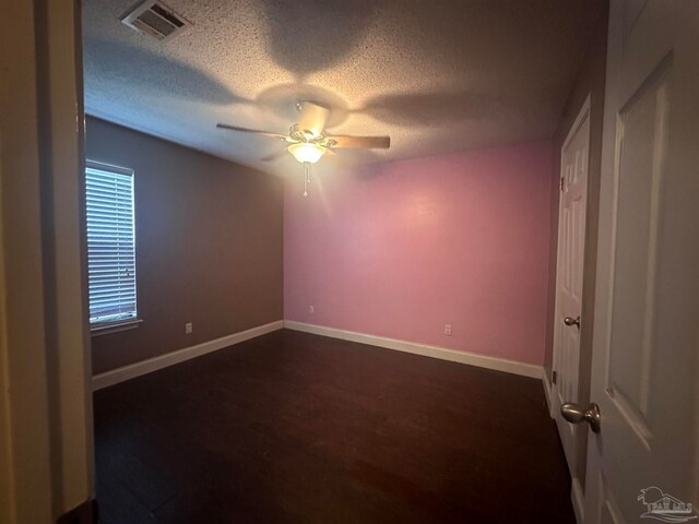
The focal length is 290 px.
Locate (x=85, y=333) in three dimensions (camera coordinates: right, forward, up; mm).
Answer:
(-351, 384, -95)

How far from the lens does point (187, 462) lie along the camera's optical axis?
1764mm

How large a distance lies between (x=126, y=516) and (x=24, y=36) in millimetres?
2024

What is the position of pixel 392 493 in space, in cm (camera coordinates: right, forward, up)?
(23, 156, -125)

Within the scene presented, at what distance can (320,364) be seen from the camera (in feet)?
10.6

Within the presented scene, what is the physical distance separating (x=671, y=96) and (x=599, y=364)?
0.59 m

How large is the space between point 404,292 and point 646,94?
3.13m

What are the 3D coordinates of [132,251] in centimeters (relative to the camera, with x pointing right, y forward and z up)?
(-208, 277, 10)

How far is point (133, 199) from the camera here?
108 inches

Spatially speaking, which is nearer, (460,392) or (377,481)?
(377,481)

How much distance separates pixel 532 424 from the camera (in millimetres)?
2145

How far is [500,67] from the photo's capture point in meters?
1.73

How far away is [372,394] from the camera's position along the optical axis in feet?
8.43

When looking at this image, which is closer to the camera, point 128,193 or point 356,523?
point 356,523

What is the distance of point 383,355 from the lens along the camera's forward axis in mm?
3488

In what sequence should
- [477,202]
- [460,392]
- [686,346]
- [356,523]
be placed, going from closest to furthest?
[686,346] < [356,523] < [460,392] < [477,202]

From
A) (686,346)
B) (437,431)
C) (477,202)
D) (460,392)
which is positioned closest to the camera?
(686,346)

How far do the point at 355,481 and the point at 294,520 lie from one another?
375 mm

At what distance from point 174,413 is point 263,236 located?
244cm

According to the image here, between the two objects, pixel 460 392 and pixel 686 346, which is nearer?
pixel 686 346

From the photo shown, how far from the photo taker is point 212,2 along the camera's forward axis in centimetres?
132

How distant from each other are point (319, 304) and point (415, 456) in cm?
264

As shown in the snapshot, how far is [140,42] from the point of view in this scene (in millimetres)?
1561
